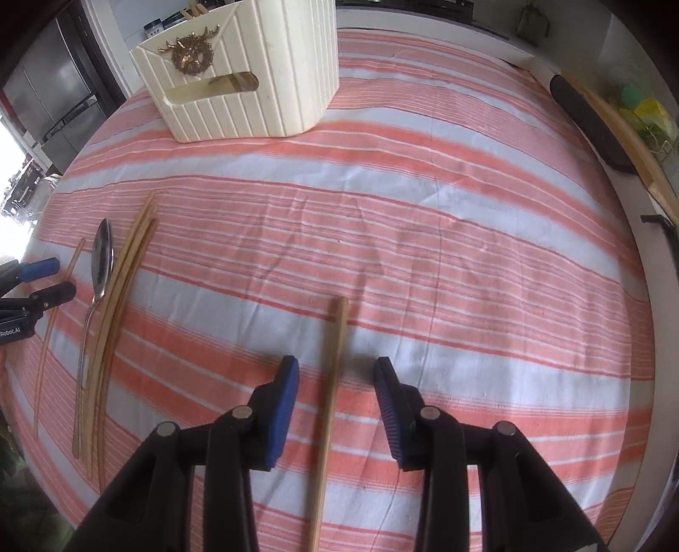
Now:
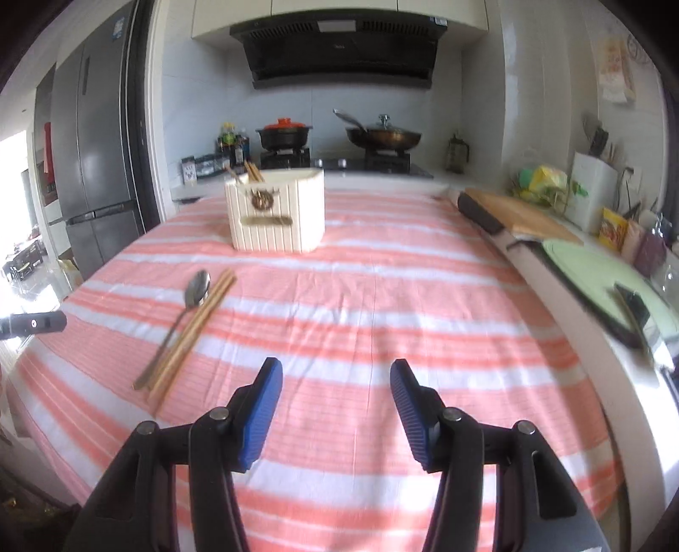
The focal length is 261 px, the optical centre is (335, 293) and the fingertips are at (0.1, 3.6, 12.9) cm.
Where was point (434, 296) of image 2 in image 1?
[548, 295]
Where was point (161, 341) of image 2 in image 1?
[76, 371]
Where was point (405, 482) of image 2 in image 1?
out of view
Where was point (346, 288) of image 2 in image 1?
[373, 249]
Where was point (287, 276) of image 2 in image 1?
[245, 204]
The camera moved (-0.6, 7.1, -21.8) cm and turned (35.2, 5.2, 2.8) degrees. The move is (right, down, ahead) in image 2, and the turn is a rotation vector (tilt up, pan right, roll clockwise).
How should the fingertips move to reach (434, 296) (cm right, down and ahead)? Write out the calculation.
Same point in image 1: (548, 295)
Lens distortion: large, but it mostly cancels out here
Corrected for the turn = (548, 295) rotated by (-35.2, -5.2, -2.8) degrees = (553, 460)
Shift in y = 460 − 296 = 164 px
Pixels from centre = 460 − 293 = 167 px
Depth = (focal length × move down − pixels from centre × move ahead) / shift = (261 × 7.1 − 167 × (-21.8)) / 164 = (1853.1 − (-3640.6)) / 164 = 5493.7 / 164 = 33.5 cm
Right of the camera ≈ 13.4 cm
Down from the camera ≈ 0.3 cm
Offset = (right, down, depth) − fingertips = (13.4, 0.3, 33.5) − (0.1, 3.6, 12.9) = (13.3, -3.3, 20.6) cm
Between the fingers? no
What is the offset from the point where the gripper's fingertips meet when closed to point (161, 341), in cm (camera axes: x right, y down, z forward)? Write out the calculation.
Same point in image 1: (76, 371)
Lens distortion: too large to triangulate
Depth by eye ≈ 26.2 cm
Right of the camera ≈ -21.1 cm
Down from the camera ≈ 5.8 cm
Offset = (right, down, depth) − fingertips = (-21.1, 5.8, 26.2) − (0.1, 3.6, 12.9) = (-21.2, 2.2, 13.3) cm
Between the fingers? no
